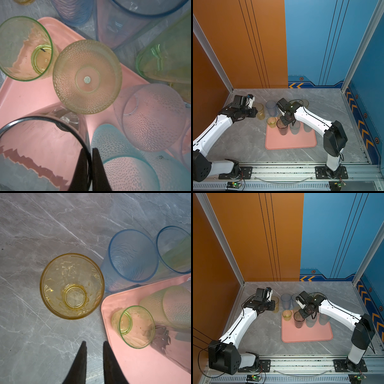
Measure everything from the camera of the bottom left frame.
> How far is the amber tumbler seen at (x=72, y=286) from me, looking through this camera?
10.8 in
> Judge whether the surface at (x=130, y=205) lies more than 26 in away from the camera. Write 1 for yes and 0 for no.
0
> Looking at this photo, what's the depth of the surface at (x=68, y=333)?
10.1 in
